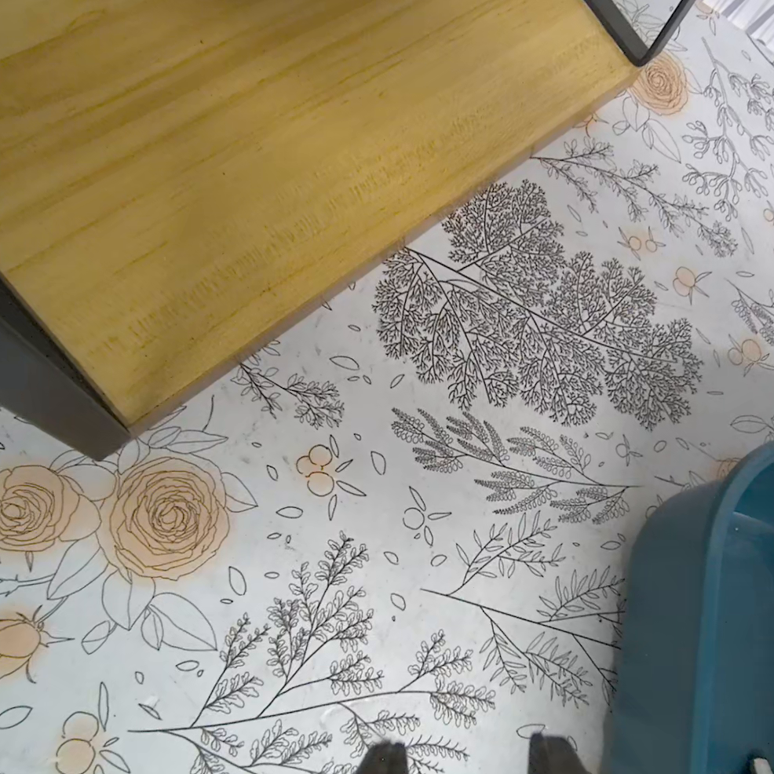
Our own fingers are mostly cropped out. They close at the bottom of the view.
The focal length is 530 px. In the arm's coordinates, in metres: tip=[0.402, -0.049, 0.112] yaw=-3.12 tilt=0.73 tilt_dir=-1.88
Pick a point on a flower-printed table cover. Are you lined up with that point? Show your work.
Flower-printed table cover: pixel (56, 676)
Where the gripper would land if lowered vertically: (378, 672)
Offset right in the picture ≈ -0.099 m
Offset up in the picture ≈ 0.003 m
Picture right, in the arm's axes = (cos(yaw), sin(yaw)) = (cos(-3.12), sin(-3.12)) = (-1.000, -0.022)
Picture up, in the arm's axes = (-sin(yaw), cos(yaw)) = (0.022, -1.000)
Move = offset right × picture right + offset up × picture up = -0.099 × (-1.000, -0.022) + 0.003 × (0.022, -1.000) = (0.099, -0.001) m
New position = tip + move = (0.402, -0.049) + (0.099, -0.001) = (0.501, -0.050) m
Distance to move = √(0.099² + (-0.001)²) = 0.099 m
Lined up (within 0.02 m)? 0.099 ≥ 0.02, so no
